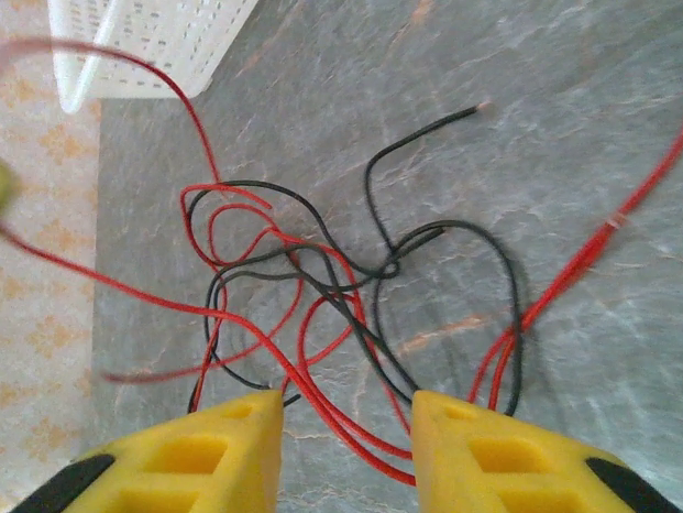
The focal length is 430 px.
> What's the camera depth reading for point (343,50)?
roughly 26.9 centimetres
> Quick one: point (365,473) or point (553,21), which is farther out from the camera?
point (365,473)
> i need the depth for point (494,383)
roughly 18.8 centimetres
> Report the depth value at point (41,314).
roughly 61.4 centimetres
